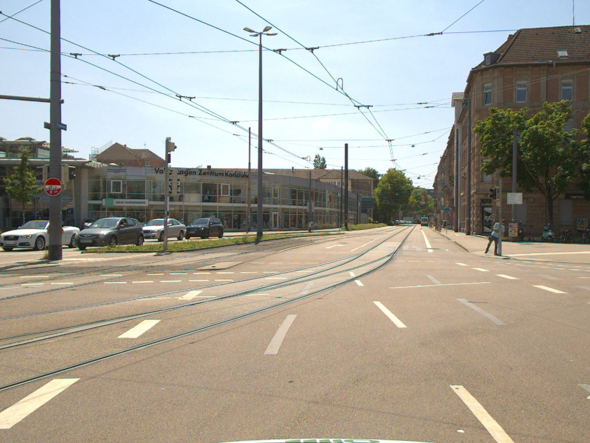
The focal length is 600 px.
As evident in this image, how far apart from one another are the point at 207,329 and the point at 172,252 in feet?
57.9

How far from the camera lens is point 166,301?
36.3 feet

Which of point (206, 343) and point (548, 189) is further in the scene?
point (548, 189)

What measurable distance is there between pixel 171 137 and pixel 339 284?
47.6 feet

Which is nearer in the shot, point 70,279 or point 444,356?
point 444,356

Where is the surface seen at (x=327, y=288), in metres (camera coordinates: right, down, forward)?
(0.72, 1.44, 13.42)

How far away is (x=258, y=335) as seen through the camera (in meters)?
7.76

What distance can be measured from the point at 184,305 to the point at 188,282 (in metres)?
3.89

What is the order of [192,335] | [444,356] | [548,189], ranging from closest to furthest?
[444,356]
[192,335]
[548,189]

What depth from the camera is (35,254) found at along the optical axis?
2394 cm

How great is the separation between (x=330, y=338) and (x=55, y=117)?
16.7 m

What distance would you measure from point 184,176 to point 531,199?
3871cm

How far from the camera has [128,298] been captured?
11544mm

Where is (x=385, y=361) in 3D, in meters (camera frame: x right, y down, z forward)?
(0.95, 1.40, 6.26)

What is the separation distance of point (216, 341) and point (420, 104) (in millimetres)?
16952

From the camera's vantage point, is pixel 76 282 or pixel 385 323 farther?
pixel 76 282

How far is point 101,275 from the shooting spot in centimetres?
1574

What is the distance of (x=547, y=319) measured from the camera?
29.3ft

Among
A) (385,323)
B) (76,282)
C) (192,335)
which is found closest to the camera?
(192,335)

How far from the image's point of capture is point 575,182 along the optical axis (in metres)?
54.9

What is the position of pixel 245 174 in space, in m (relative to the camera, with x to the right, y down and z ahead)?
(-6.29, -5.78, 76.17)

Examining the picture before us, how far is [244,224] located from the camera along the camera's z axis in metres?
77.3

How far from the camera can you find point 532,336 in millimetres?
7660
